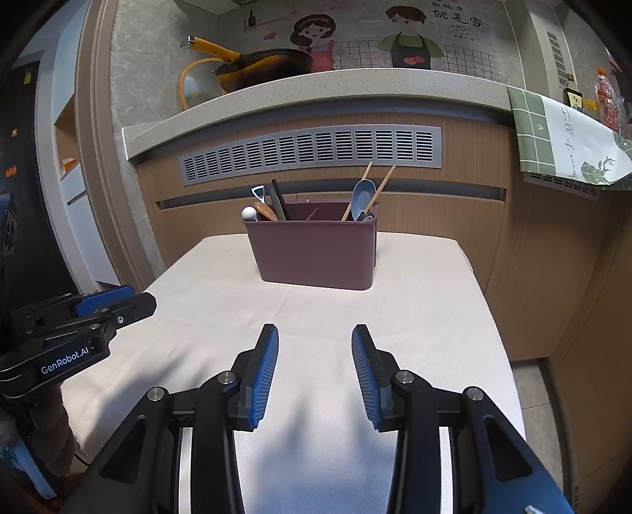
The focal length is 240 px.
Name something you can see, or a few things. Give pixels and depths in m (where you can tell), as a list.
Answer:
- peeler [259, 195]: 0.395 m
- yellow handle [216, 49]
- dark flat utensil [279, 204]: 0.382 m
- grey-blue spoon [362, 194]: 0.333 m
- green-checked cloth [565, 142]

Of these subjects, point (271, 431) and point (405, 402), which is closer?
point (405, 402)

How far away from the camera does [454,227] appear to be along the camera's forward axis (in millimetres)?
431

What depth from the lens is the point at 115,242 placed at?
54.3 centimetres

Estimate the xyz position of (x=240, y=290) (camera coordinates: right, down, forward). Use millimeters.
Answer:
(-119, 35, 373)

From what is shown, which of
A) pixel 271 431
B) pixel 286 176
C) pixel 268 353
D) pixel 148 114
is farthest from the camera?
pixel 148 114

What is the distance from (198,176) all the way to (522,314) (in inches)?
36.09

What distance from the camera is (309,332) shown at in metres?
0.28

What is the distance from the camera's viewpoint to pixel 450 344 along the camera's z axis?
0.763 feet

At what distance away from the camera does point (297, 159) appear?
446 mm

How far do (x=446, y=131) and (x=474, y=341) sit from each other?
0.36 metres

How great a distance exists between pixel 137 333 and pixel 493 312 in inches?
30.16

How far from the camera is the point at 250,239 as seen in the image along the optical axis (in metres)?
0.35

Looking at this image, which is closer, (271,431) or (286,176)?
(271,431)

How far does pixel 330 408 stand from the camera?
0.638ft

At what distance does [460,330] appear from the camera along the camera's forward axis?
24.7cm

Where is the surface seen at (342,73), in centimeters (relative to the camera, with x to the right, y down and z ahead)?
(4.7, -33.4, 31.8)

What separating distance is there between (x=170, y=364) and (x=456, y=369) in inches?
12.96
